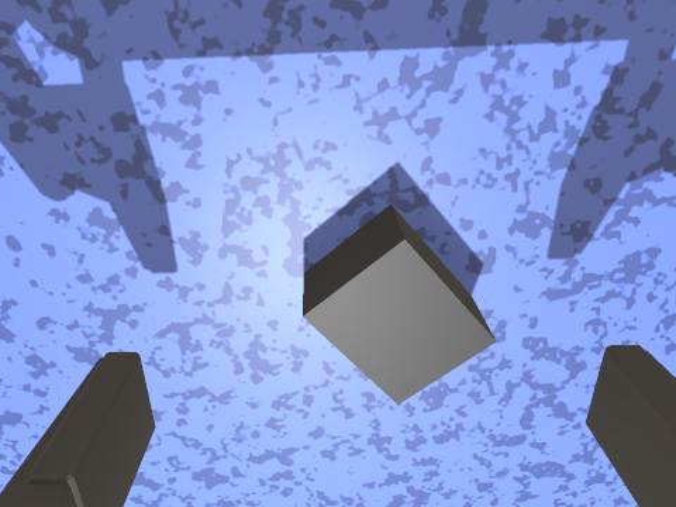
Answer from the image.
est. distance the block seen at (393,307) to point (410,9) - 6.6 centimetres
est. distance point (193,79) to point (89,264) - 5.8 centimetres
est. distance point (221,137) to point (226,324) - 5.4 centimetres
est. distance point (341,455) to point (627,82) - 13.5 centimetres
